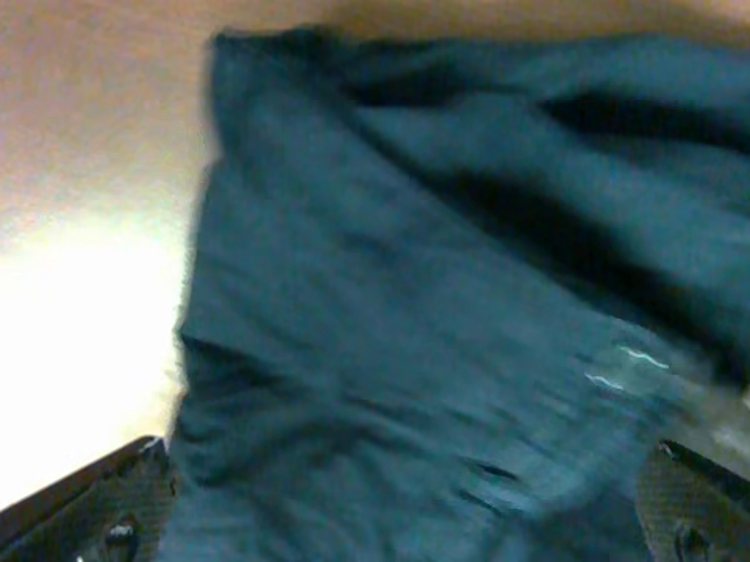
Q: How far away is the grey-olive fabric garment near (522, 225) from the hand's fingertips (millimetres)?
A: around 130 mm
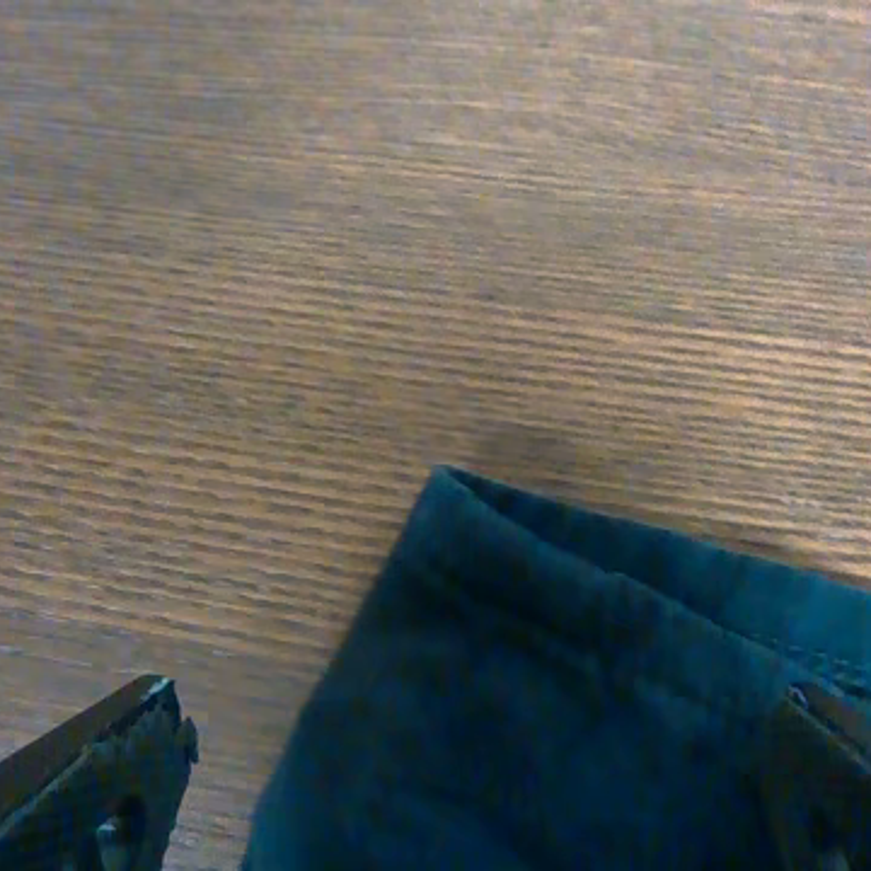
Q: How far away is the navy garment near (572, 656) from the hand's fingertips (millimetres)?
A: around 25 mm
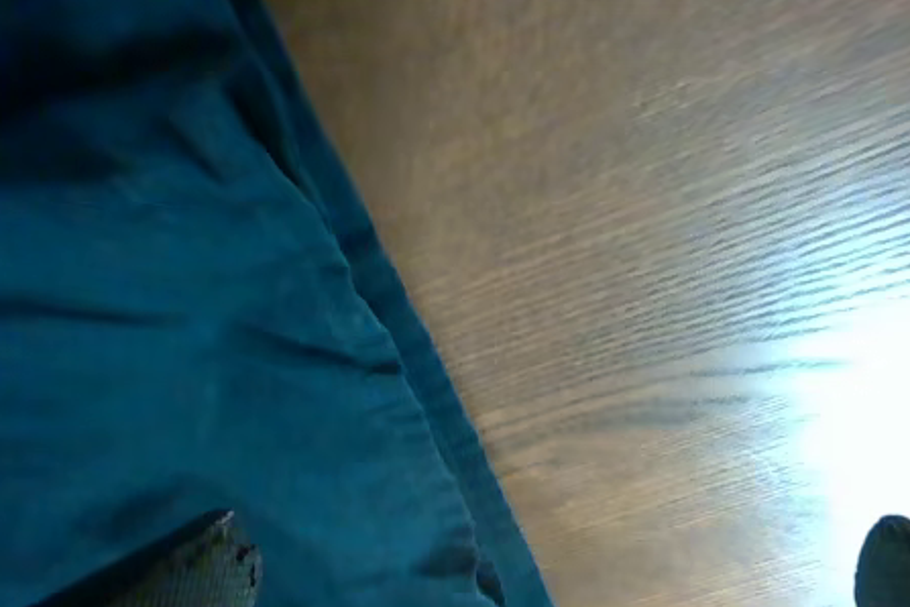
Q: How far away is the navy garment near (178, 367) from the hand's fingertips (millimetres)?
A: around 160 mm
